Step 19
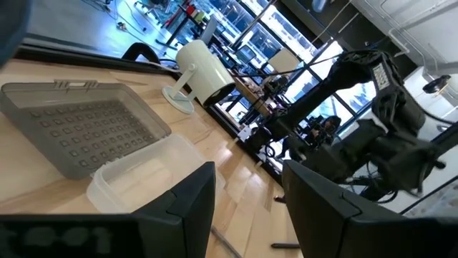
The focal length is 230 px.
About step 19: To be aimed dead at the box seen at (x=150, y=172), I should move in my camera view down.
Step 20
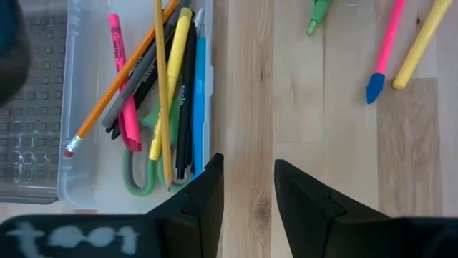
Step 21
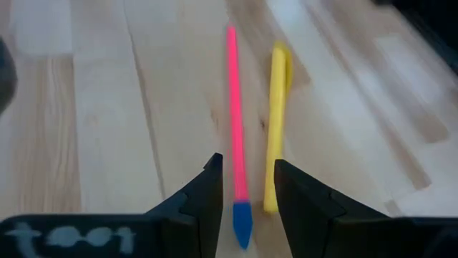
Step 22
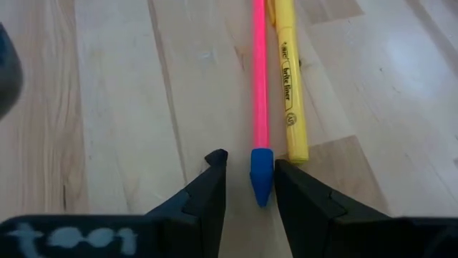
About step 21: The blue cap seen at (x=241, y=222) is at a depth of 5 in.
